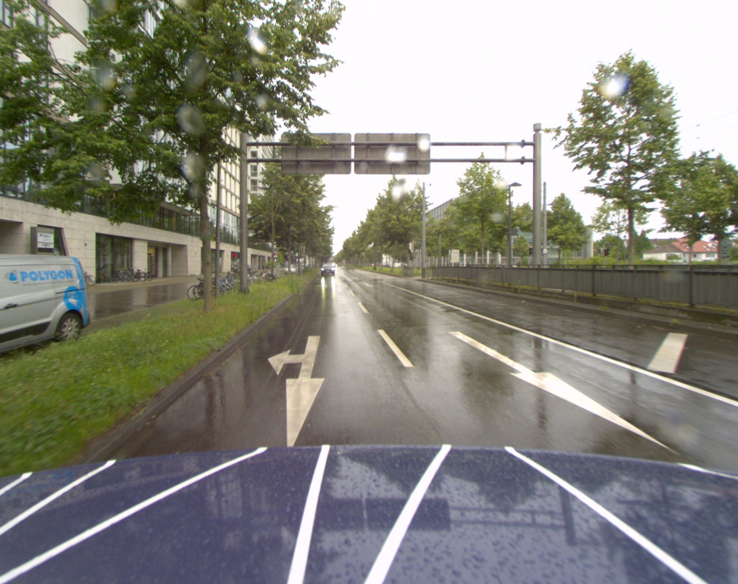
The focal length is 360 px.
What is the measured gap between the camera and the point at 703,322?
331 inches

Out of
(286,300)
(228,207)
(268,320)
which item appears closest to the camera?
(268,320)

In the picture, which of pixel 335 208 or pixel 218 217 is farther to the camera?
pixel 335 208

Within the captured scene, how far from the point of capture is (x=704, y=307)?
8498 mm

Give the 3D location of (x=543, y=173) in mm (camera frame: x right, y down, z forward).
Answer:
(7031, -4924, 15420)

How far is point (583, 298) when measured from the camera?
12.4 m

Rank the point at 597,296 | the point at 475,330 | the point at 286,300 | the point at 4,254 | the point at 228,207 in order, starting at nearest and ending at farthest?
1. the point at 475,330
2. the point at 597,296
3. the point at 286,300
4. the point at 4,254
5. the point at 228,207

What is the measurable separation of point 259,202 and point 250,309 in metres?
19.4

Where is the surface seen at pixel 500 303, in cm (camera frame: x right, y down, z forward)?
(586, 47, 1738)

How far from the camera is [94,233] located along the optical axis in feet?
73.1

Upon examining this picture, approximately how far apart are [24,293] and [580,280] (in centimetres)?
1417

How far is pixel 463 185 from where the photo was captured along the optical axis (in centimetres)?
1999

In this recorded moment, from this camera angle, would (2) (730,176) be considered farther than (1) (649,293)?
Yes

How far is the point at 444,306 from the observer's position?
44.6 ft

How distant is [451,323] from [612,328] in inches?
145

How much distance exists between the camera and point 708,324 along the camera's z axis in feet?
27.2

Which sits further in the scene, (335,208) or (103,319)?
(335,208)

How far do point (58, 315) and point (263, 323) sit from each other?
4.65 metres

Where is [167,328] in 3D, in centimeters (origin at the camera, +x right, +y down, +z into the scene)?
(-461, 83, 769)

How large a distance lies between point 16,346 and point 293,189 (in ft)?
78.3

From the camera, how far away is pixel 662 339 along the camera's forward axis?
331 inches

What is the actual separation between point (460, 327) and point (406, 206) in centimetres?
3269

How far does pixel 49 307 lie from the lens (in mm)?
5926
